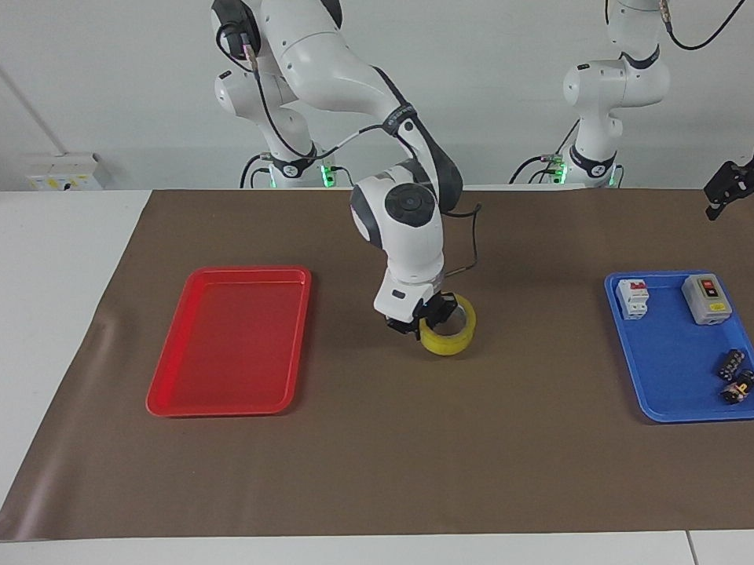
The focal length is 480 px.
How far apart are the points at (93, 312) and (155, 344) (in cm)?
17.3
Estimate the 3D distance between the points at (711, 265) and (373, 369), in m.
0.80
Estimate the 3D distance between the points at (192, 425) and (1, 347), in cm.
45.5
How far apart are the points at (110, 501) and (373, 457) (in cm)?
43.7
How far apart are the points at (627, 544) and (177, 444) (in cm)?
78.9
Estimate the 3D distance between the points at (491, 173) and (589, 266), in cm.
103.1
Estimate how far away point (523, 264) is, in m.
1.11
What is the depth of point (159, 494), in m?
0.81
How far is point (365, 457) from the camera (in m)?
0.85
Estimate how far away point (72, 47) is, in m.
1.52
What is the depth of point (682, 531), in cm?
78.9
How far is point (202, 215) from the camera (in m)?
1.18
